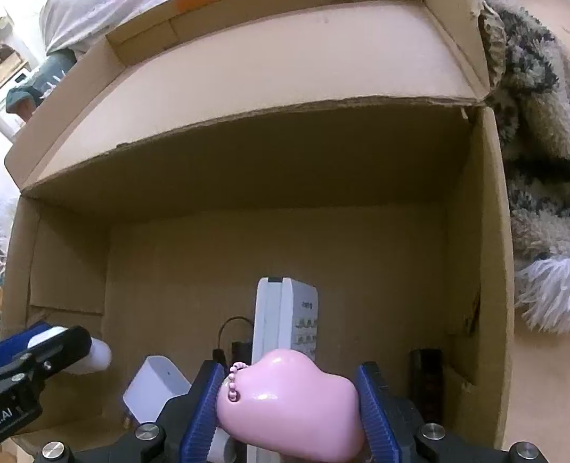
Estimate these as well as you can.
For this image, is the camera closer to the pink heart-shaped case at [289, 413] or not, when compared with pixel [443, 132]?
yep
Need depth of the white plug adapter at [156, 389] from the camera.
189 mm, roughly.
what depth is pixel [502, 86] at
Depth: 160 mm.
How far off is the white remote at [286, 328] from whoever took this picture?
Roughly 152 mm.
